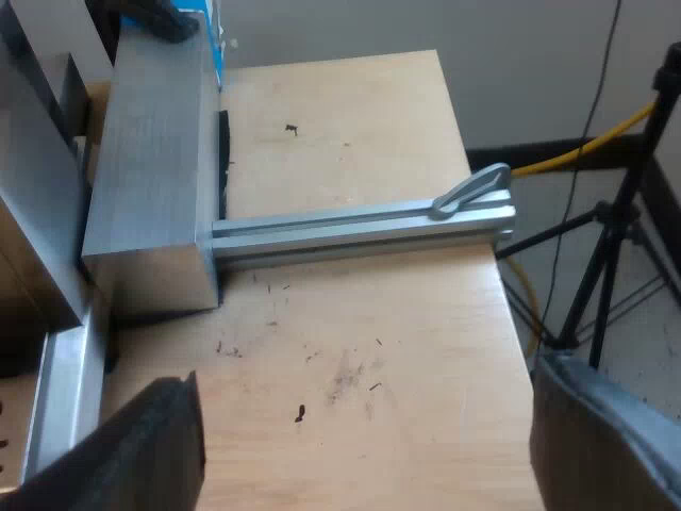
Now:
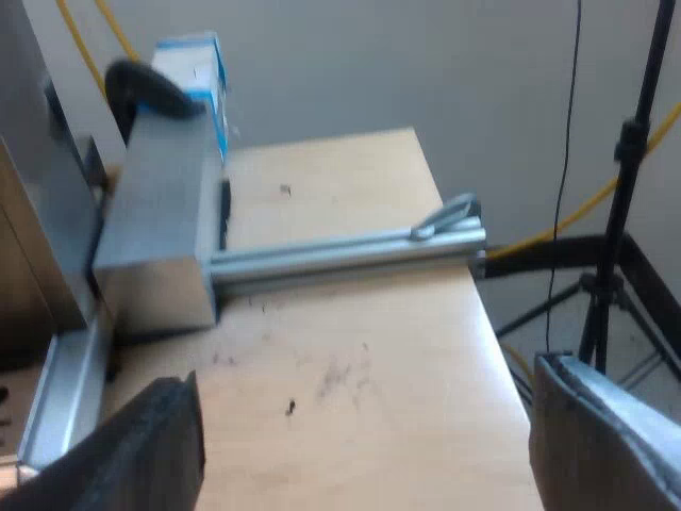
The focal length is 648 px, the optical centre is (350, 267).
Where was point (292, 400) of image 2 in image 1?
[301, 404]
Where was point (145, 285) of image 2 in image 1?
[140, 272]
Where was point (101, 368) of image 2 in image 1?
[97, 365]
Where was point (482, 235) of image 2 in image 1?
[509, 213]
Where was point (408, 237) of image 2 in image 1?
[428, 212]
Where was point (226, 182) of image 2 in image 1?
[223, 113]
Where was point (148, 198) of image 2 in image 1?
[140, 159]
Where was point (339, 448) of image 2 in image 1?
[351, 465]
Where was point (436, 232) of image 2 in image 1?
[460, 207]
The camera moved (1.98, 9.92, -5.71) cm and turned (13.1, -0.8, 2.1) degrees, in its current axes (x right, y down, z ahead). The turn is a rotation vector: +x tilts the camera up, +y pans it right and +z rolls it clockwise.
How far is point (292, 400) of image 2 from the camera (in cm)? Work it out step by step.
In image 1: (301, 404)
Lens distortion: small
Corrected for the turn = (301, 404) rotated by (-13.1, 0.8, -2.1) degrees = (315, 571)
Shift in y = 571 - 400 = 171 px
Pixels from centre = 571 - 267 = 304 px
Depth = (focal length · move down - pixels from centre · move ahead) / shift = (648 · 9.92 - 304 · (-5.71)) / 171 = (6428.16 - (-1735.84)) / 171 = 8164 / 171 = 47.7 cm
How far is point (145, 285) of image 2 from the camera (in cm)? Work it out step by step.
In image 1: (140, 272)
Lens distortion: small
Corrected for the turn = (140, 272) rotated by (-13.1, 0.8, -2.1) degrees = (147, 431)
Shift in y = 431 - 285 = 146 px
Pixels from centre = 431 - 267 = 164 px
Depth = (focal length · move down - pixels from centre · move ahead) / shift = (648 · 9.92 - 164 · (-5.71)) / 146 = (6428.16 - (-936.44)) / 146 = 7364.6 / 146 = 50.4 cm
